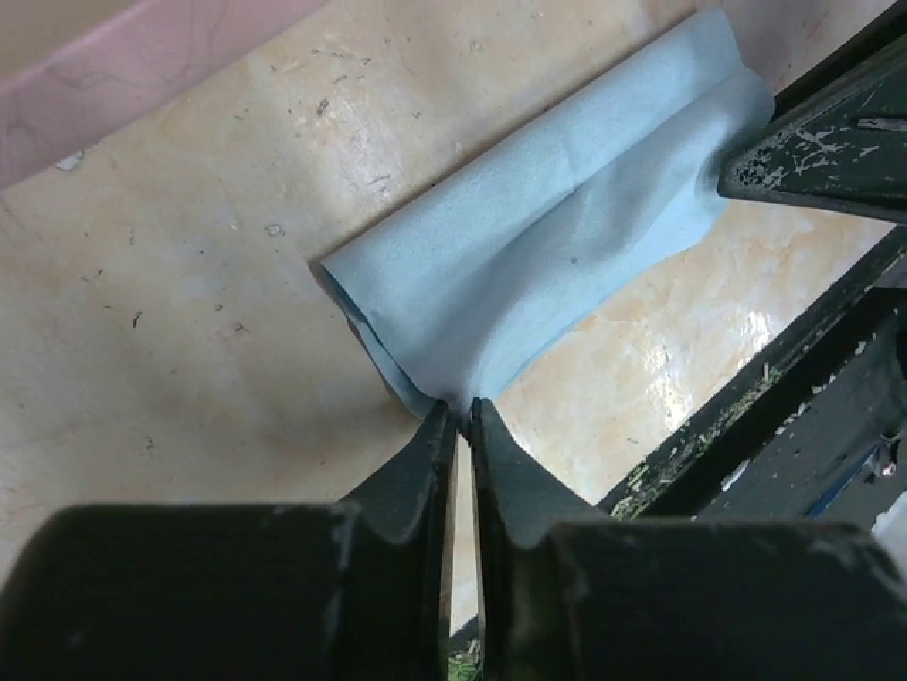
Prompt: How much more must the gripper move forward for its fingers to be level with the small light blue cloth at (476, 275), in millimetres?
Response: 23 millimetres

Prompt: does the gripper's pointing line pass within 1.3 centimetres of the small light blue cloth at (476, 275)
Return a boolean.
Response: false

